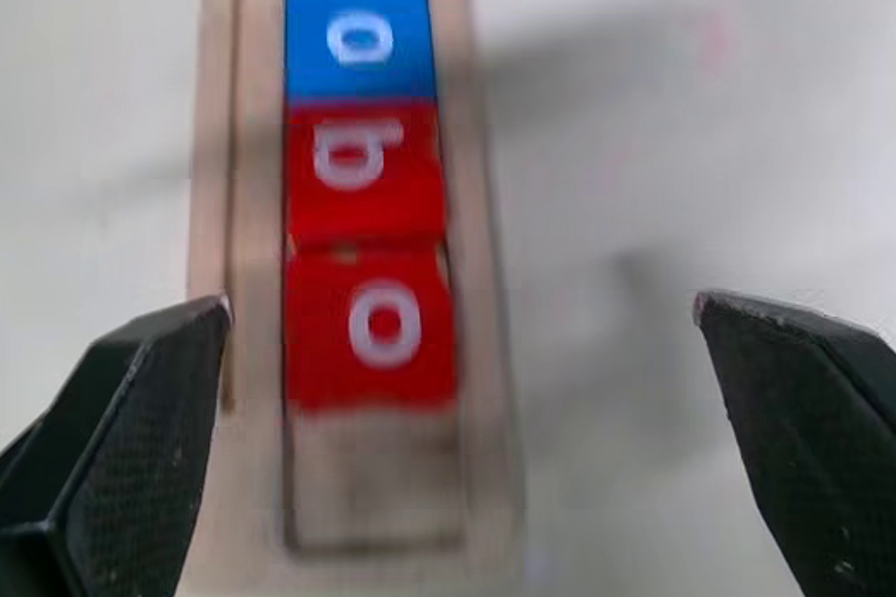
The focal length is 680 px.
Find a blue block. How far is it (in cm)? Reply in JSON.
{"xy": [360, 45], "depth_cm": 14.0}
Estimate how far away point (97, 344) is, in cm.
7.4
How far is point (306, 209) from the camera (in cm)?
12.9
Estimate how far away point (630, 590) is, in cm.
11.7
